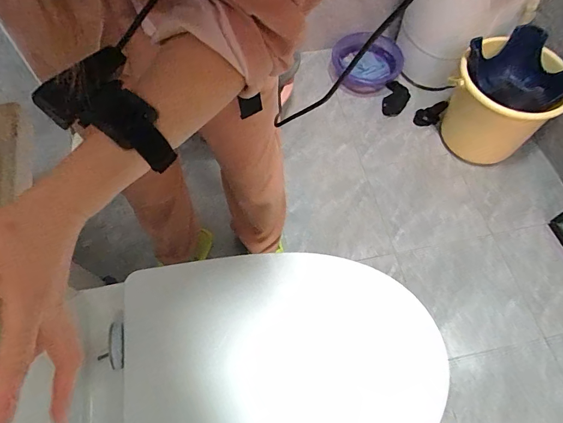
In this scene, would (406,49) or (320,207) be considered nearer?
(320,207)

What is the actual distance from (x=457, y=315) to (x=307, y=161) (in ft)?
2.154

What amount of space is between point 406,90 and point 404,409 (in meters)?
1.166

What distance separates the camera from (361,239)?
46.35 inches

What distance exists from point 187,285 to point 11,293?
15.34 inches

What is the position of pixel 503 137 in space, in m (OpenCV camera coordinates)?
(0.679, -0.224, 1.184)

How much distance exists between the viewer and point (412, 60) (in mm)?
1397

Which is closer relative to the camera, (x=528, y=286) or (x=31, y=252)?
(x=31, y=252)

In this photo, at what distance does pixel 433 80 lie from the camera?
133.8 centimetres

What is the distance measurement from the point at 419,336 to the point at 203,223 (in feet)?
2.549

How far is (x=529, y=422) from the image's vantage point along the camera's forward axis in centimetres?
94.0

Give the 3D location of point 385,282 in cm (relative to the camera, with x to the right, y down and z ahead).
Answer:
(17.4, 11.8, 64.6)

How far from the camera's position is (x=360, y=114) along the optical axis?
142.6 cm

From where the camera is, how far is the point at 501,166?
136.2 centimetres

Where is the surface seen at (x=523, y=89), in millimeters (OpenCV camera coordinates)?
(682, -344, 1093)

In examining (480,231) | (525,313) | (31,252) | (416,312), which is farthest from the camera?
(480,231)

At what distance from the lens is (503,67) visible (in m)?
1.149

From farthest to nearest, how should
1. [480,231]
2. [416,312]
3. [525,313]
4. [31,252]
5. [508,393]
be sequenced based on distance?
[480,231] → [525,313] → [508,393] → [416,312] → [31,252]

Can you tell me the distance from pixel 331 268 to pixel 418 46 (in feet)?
3.437

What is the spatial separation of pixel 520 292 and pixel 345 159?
654mm

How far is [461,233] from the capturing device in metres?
1.214

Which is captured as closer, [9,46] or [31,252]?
[31,252]

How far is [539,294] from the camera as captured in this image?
1.114m
